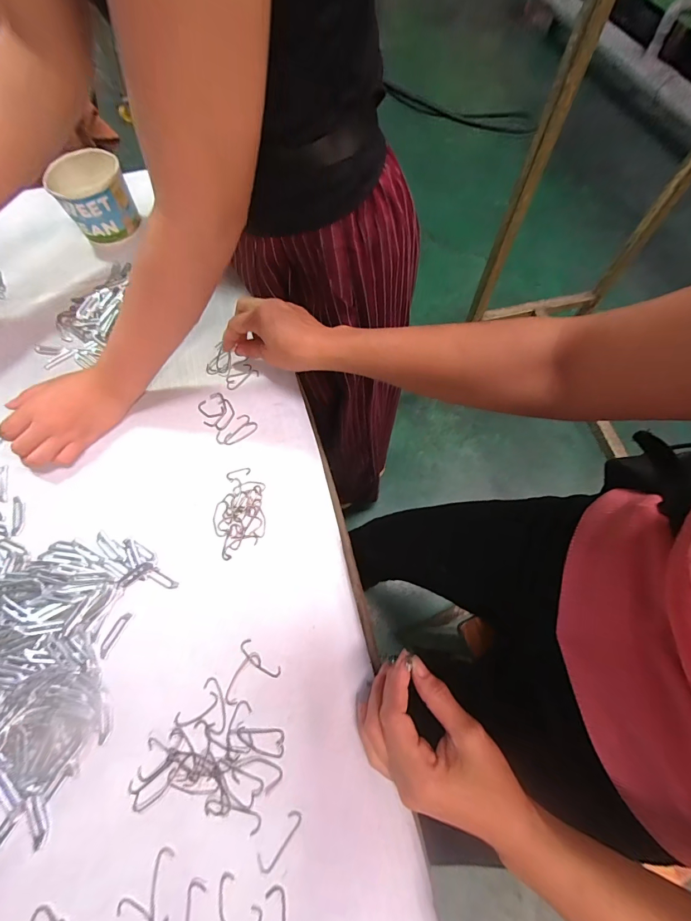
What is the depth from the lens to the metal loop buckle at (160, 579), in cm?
34.8
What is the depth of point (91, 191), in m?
0.466
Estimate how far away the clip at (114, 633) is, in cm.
32.9
